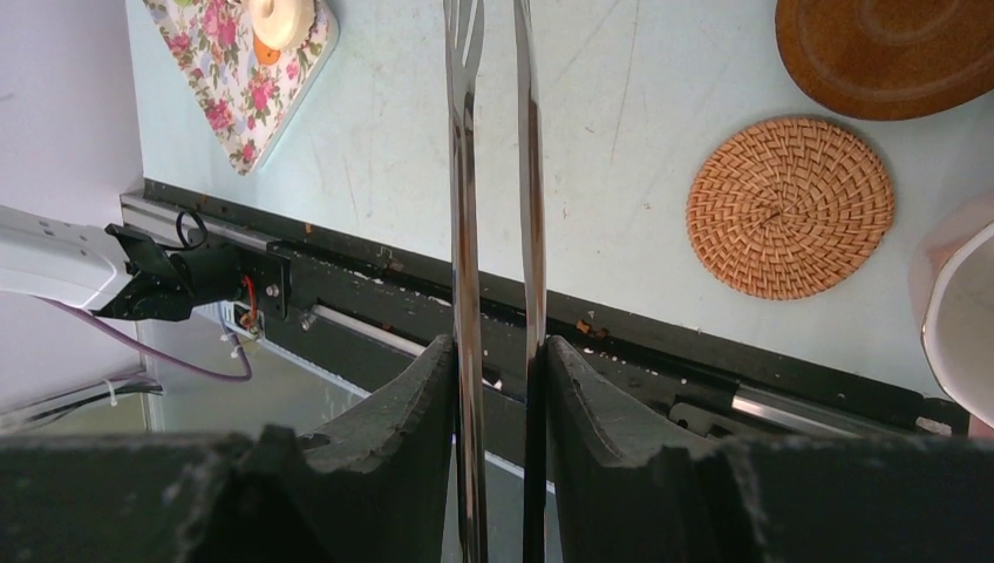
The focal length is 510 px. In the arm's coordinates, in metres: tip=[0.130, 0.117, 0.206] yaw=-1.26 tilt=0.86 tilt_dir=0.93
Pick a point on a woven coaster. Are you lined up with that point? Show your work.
Woven coaster: at (789, 207)
Going straight down, the gripper lands at: (686, 250)
Gap right in the image ≈ 0.054 m
Gap up in the image ≈ 0.029 m
Image right, in the arm's axes = (cos(yaw), sin(yaw)) = (cos(-1.26), sin(-1.26)) = (0.306, -0.952)
Image up, in the arm's axes = (-sin(yaw), cos(yaw)) = (0.952, 0.306)
Move = gap right × image right + gap up × image up = 0.054 × (0.306, -0.952) + 0.029 × (0.952, 0.306) = (0.044, -0.043) m
Goal = tip + move = (0.130, 0.117) + (0.044, -0.043) = (0.174, 0.074) m
Length of the move = √(0.044² + (-0.043)²) = 0.062 m
Lined up (within 0.02 m)? 0.062 ≥ 0.02, so no
